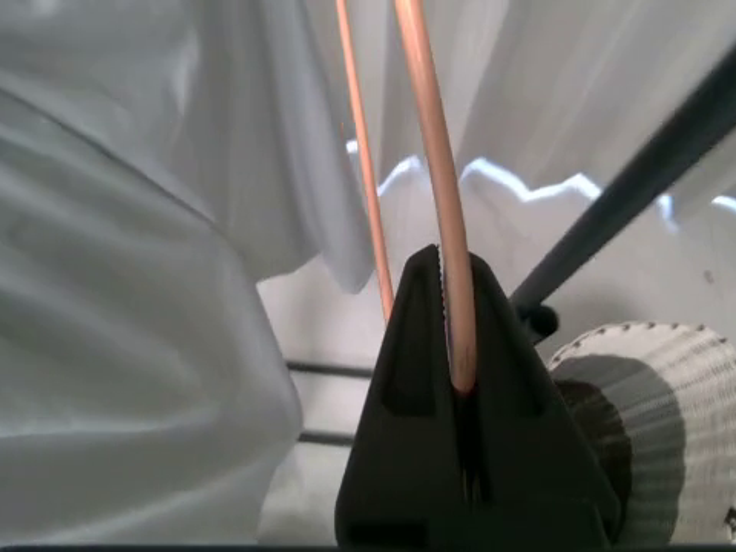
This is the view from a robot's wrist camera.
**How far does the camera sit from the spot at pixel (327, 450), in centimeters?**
103.0

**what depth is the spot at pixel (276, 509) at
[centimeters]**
100.1

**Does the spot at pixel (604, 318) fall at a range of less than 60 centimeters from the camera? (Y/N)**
N

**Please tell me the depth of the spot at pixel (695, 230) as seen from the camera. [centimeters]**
127.4

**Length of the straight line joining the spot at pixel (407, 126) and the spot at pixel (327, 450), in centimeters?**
73.5

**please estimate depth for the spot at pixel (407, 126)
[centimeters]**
113.8

